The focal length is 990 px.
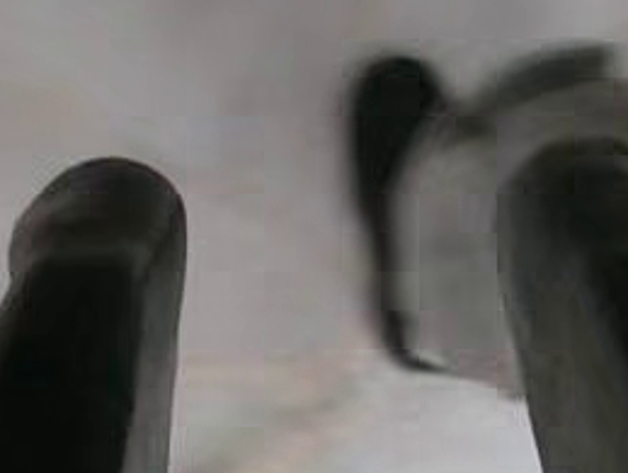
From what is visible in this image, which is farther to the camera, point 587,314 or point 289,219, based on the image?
point 289,219

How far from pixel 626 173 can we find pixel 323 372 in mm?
519

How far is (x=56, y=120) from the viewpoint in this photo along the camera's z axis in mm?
572

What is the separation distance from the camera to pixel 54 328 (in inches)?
2.74

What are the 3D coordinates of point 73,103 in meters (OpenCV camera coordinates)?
(-0.141, -0.079, 0.571)

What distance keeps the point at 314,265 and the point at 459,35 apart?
16.2cm

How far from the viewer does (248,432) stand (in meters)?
0.608

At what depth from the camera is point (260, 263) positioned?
0.592 meters

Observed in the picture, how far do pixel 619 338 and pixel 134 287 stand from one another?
0.119ft

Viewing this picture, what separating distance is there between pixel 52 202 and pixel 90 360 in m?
0.027

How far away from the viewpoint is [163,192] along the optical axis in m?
0.097

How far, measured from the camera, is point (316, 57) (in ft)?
1.889

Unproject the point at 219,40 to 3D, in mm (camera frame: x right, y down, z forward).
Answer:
(-56, -116, 571)

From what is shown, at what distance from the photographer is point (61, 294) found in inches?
2.88

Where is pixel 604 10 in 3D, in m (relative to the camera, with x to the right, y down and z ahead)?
(0.172, -0.134, 0.581)

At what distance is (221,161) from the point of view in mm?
582

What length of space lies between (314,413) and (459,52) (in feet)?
0.766

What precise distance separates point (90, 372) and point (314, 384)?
0.544 meters

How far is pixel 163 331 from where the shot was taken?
85 millimetres
